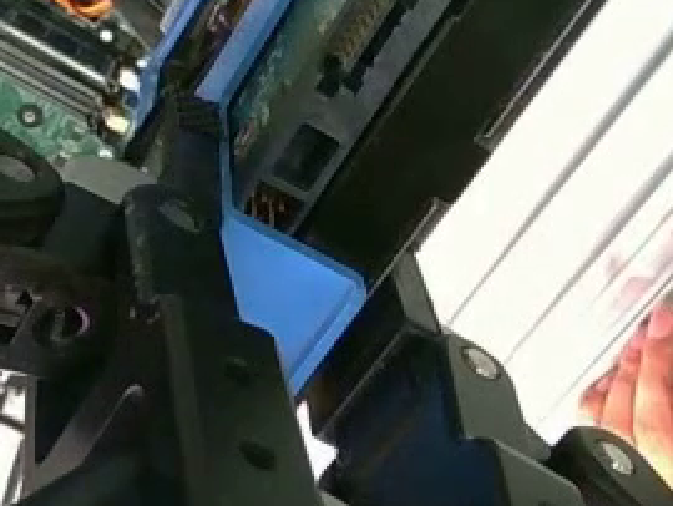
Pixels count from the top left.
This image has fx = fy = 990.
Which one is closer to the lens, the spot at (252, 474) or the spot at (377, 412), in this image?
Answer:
the spot at (252, 474)
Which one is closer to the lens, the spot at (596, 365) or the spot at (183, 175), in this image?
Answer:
the spot at (183, 175)
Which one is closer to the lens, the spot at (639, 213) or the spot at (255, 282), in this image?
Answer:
the spot at (255, 282)
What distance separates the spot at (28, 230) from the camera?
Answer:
104 mm
